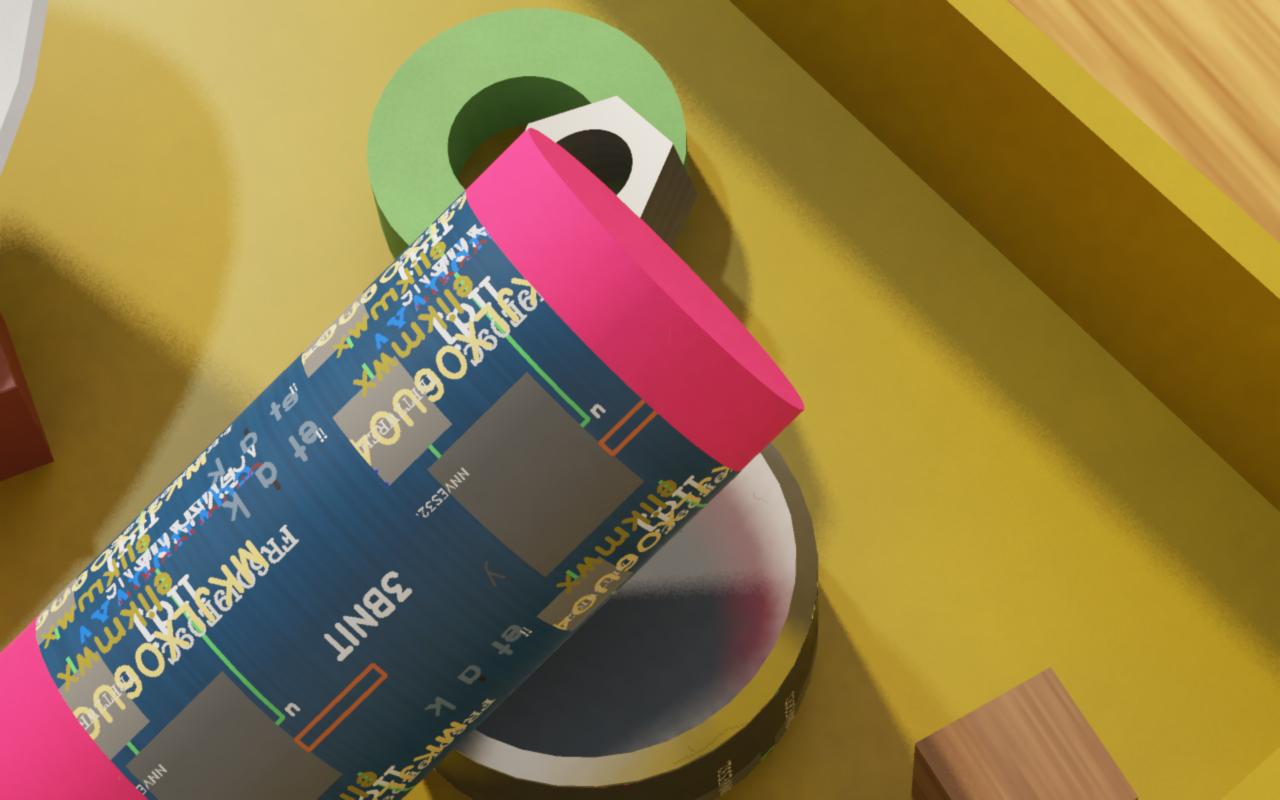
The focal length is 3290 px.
camera to the spot at [497, 293] distance pls
Measure in centimetres. Just the number.
Answer:
53.4
Is the spot at [336, 525] or the spot at [818, 40] the nearer one?
Answer:
spot at [336, 525]
Estimate depth: the spot at [514, 651]. Measure in centimetres. Just the number.
Answer:
55.0
How far does the spot at [617, 618] lie from the point of view of this shot? Measure in centimetres. Just the number.
Answer:
60.1
I'm trying to figure out if the spot at [403, 239] or the spot at [516, 611] is closer to the camera. Which?
Answer:
spot at [516, 611]
dist the spot at [514, 651] to the spot at [497, 293]? Measure in centimetres. Just the number.
Answer:
6.1
